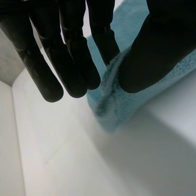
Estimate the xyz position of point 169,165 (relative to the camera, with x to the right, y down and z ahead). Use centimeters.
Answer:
(8.4, 8.0, 18.8)

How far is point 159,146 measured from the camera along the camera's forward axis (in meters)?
0.203

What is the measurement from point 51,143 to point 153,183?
0.225 meters

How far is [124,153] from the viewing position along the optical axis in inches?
8.95

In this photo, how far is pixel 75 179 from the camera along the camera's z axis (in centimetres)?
25.9

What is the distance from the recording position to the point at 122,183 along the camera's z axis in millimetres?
210

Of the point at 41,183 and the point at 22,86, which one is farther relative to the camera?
the point at 22,86

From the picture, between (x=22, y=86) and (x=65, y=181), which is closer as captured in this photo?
(x=65, y=181)

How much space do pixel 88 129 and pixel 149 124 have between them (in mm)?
114

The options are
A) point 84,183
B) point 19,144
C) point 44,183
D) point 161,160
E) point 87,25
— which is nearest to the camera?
point 161,160

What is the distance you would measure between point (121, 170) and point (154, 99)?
0.111 meters

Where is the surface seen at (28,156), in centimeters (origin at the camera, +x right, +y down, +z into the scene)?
(-16.5, 13.9, 37.3)

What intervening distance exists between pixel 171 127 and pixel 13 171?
336mm

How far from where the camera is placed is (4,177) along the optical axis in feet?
1.041

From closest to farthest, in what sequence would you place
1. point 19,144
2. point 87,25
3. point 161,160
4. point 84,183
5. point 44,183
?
point 161,160 < point 84,183 < point 44,183 < point 19,144 < point 87,25

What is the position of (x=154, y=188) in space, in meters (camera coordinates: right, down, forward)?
(0.066, 0.105, 0.186)

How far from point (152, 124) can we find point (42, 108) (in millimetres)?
313

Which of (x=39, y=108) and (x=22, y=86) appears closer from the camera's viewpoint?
(x=39, y=108)

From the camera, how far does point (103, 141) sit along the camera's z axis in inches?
10.19

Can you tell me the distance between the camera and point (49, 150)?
335mm

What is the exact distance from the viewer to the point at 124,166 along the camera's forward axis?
21.9cm

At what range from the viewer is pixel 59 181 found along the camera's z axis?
278 millimetres

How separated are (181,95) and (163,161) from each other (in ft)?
0.297
